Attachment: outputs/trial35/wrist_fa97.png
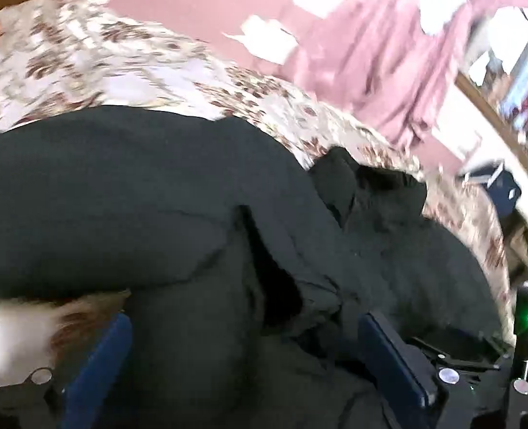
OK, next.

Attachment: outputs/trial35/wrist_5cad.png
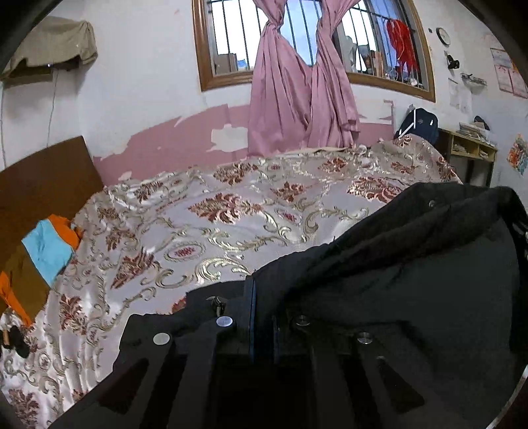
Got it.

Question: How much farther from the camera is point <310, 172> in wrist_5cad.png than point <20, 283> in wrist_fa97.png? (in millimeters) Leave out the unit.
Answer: 706

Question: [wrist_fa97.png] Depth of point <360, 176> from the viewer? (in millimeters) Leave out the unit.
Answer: 486

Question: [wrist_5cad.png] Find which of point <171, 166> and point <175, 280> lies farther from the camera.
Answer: point <171, 166>

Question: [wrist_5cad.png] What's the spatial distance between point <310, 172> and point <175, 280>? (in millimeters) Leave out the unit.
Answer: 704

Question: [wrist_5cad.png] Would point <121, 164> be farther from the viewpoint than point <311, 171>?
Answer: yes

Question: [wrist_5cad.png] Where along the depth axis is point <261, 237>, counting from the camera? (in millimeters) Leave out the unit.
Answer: 454

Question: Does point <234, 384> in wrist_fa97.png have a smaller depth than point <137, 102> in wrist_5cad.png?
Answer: yes

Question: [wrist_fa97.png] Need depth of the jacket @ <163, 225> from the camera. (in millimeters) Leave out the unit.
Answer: 173

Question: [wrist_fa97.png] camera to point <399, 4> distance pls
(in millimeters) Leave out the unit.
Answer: 858

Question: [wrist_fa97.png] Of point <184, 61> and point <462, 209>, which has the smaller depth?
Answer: point <184, 61>

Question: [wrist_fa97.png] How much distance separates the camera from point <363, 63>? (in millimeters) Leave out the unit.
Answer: 1014

